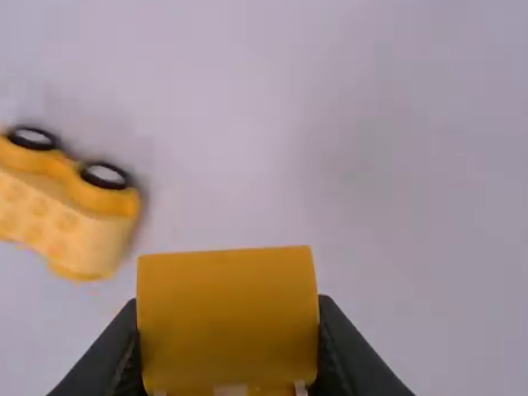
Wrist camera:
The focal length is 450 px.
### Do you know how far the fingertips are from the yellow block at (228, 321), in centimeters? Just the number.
2.0

